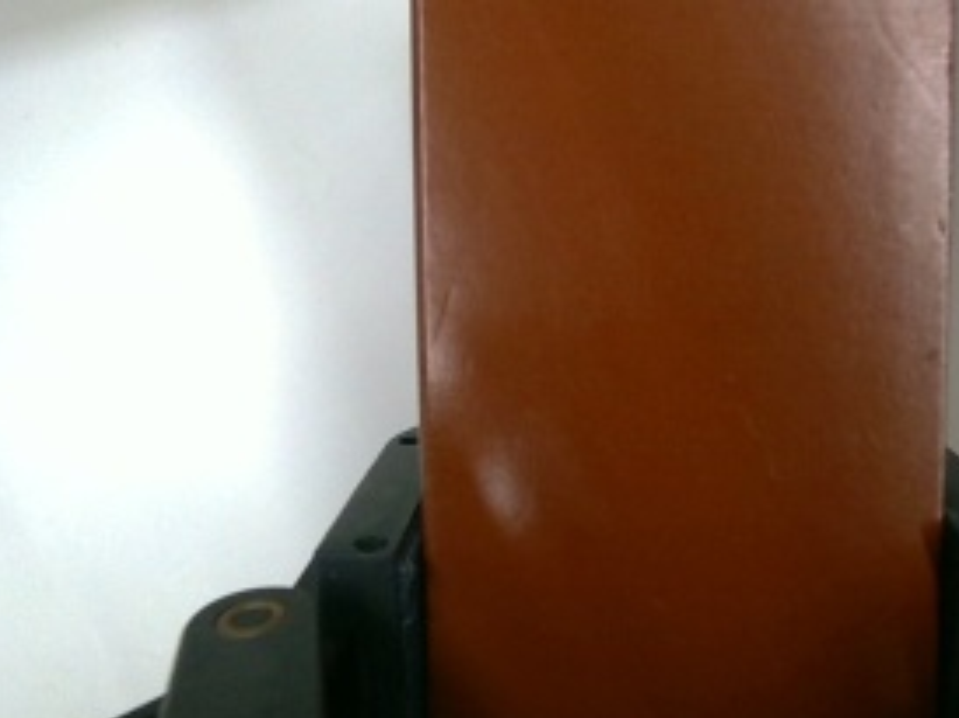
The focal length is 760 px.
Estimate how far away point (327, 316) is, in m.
0.139
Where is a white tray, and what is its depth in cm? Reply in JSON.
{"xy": [75, 316], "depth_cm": 13.2}
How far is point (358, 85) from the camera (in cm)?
14.4
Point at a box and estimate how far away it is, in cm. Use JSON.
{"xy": [684, 404], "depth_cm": 6.9}
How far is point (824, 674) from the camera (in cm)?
7.2
